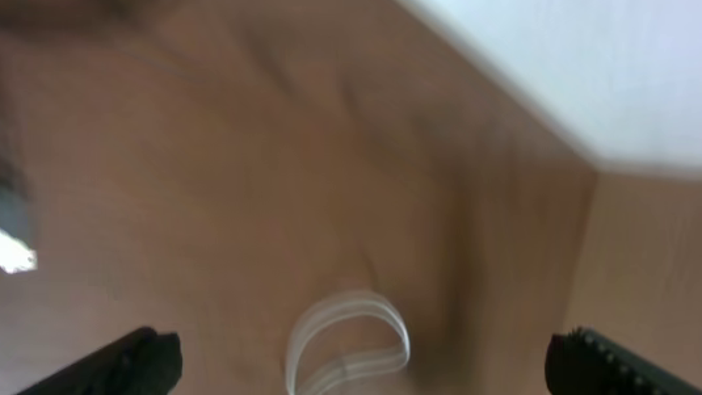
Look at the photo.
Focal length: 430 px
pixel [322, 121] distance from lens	352mm
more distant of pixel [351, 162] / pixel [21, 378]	pixel [351, 162]
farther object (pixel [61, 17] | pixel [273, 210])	pixel [273, 210]
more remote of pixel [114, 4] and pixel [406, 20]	pixel [406, 20]
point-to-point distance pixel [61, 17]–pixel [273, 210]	175mm
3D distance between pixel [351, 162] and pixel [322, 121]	50mm
